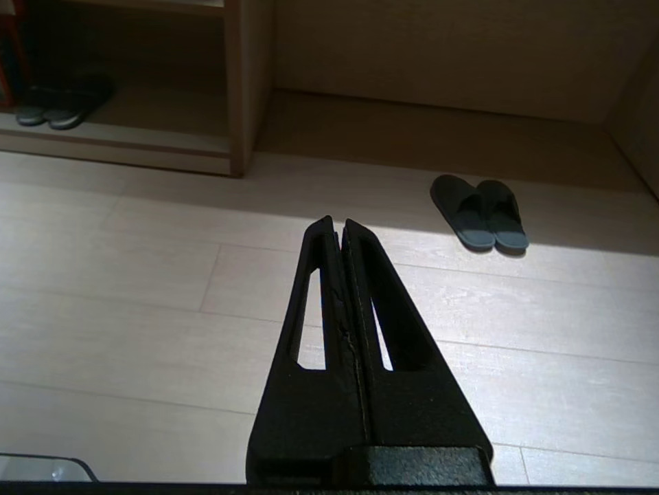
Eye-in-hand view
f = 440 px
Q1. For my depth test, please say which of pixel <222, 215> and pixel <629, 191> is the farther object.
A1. pixel <629, 191>

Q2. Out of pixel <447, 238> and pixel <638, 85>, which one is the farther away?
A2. pixel <638, 85>

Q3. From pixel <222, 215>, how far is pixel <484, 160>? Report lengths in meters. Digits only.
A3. 0.80

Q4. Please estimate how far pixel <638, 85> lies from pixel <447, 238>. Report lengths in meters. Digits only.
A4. 0.88

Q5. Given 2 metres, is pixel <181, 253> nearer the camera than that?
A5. yes

